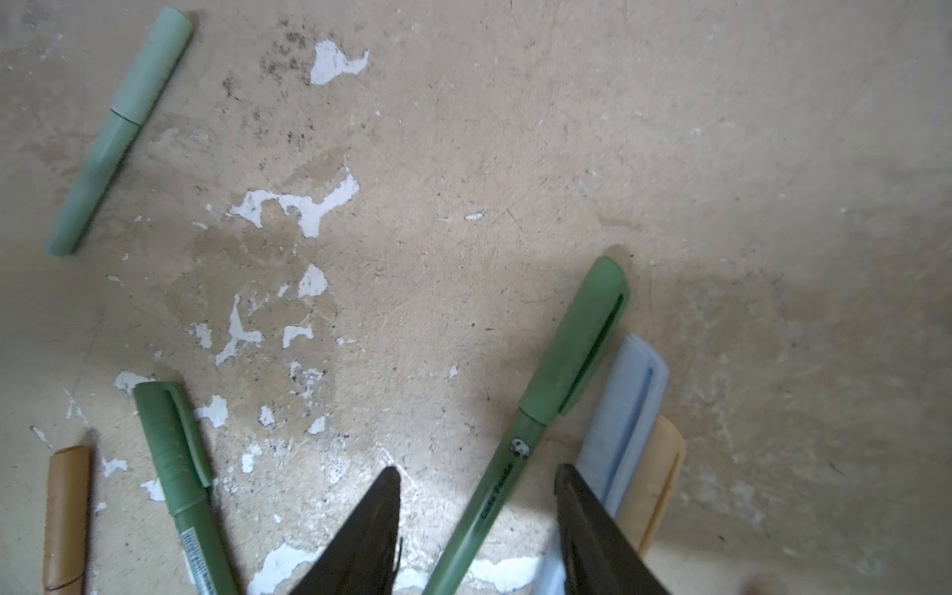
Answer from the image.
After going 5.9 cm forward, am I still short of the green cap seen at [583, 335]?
no
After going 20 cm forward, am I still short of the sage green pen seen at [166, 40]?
no
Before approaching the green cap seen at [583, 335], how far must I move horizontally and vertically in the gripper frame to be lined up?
right by 3.9 cm, up by 2.4 cm
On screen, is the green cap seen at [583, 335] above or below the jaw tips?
above
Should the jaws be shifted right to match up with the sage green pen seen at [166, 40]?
no
